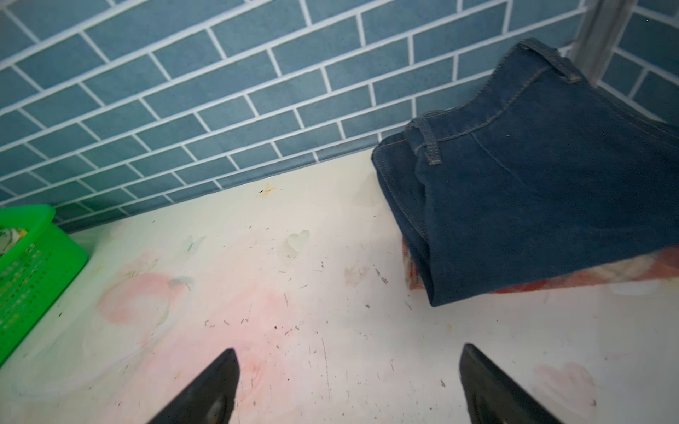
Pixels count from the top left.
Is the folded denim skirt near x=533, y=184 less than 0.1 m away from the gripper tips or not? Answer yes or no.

no

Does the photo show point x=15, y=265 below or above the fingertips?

above

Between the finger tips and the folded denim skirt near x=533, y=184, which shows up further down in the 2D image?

the finger tips

